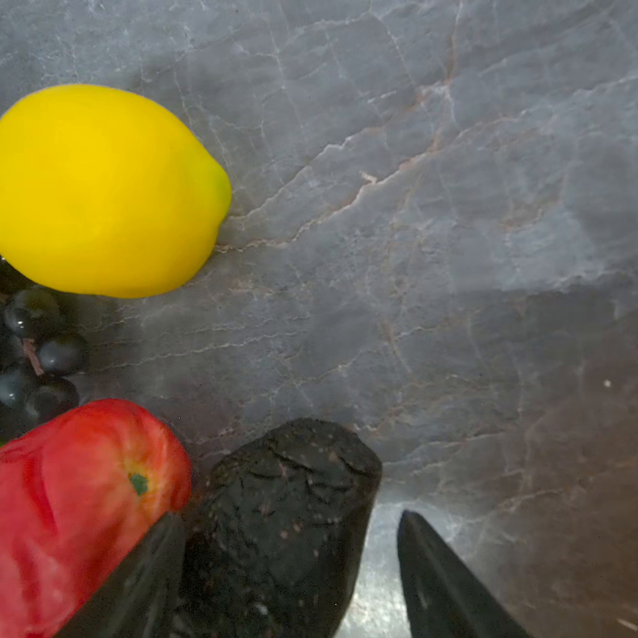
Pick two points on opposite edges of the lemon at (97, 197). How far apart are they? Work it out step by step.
True span ≈ 6.6 cm
Edge pixels: (60, 290), (138, 95)
Span in pixels = √((138 - 60)² + (290 - 95)²) = 210 px
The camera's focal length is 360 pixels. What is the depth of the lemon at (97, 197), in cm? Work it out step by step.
Depth = focal length × true span / span in pixels = 360 × 6.6 / 210 = 11.3 cm
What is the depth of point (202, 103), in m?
0.159
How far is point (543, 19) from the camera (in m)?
0.129
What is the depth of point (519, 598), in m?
0.121
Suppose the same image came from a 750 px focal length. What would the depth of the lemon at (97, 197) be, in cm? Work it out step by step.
Depth = focal length × true span / span in pixels = 750 × 6.6 / 210 = 23.6 cm
